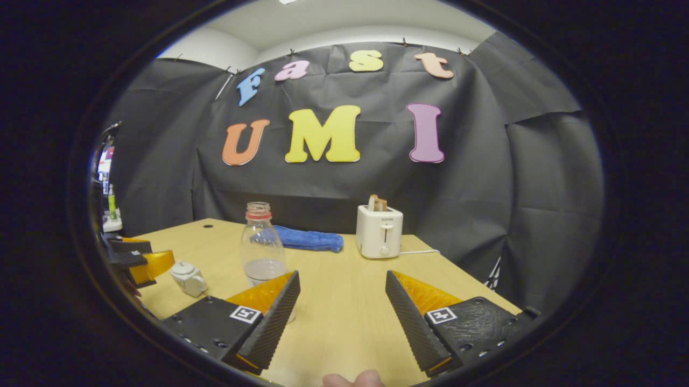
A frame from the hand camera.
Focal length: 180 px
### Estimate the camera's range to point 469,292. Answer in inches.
About 11.1 in from the camera.

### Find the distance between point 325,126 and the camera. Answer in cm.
Maybe 79.8 cm.

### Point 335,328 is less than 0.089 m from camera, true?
No

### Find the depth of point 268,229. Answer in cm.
20.4 cm from the camera.

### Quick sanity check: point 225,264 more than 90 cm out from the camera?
No

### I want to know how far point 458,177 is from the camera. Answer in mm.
I'd say 673 mm.

